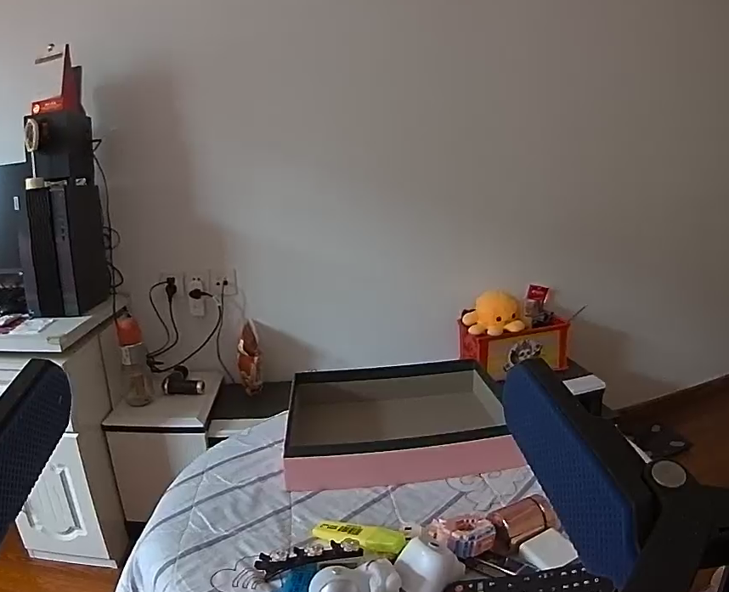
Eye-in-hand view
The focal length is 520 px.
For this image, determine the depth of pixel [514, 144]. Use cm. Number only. 169.0
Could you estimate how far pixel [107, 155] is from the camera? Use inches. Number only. 59.6
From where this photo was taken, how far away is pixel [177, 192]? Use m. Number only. 1.568
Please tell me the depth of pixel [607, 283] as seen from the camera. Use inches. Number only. 72.1
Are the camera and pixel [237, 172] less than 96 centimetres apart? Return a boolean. False
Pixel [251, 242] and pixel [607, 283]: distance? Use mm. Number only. 1302
